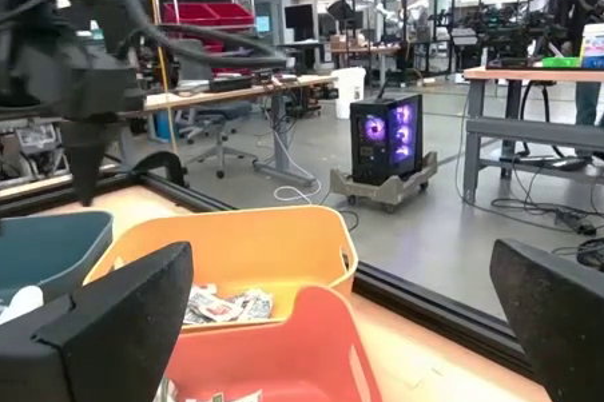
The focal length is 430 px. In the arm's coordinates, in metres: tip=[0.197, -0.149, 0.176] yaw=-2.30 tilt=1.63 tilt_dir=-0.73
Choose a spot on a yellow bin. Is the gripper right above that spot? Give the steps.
Yellow bin: at (277, 249)
Going straight down, the gripper lands: below the image
Gap right in the image ≈ -0.043 m
Gap up in the image ≈ 0.305 m
Image right, in the arm's axes = (cos(yaw), sin(yaw)) = (cos(-2.30), sin(-2.30)) = (-0.666, -0.746)
Image up, in the arm's axes = (-sin(yaw), cos(yaw)) = (0.746, -0.666)
Move = gap right × image right + gap up × image up = -0.043 × (-0.666, -0.746) + 0.305 × (0.746, -0.666) = (0.256, -0.171) m
Goal = tip + move = (0.197, -0.149) + (0.256, -0.171) = (0.453, -0.320) m
Length of the move = √(0.256² + (-0.171)²) = 0.308 m
Lined up (within 0.02 m)? 0.308 ≥ 0.02, so no
